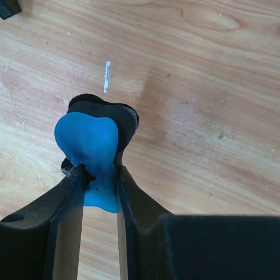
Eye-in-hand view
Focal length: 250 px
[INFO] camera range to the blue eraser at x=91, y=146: 4.6 inches
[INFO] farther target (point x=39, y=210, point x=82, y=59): Point x=82, y=59
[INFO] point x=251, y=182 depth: 8.9 inches
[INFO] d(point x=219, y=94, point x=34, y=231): 7.5 inches
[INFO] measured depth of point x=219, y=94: 8.2 inches
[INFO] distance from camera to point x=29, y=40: 8.1 inches
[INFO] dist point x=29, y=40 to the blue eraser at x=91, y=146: 5.7 inches
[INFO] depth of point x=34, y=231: 1.8 inches
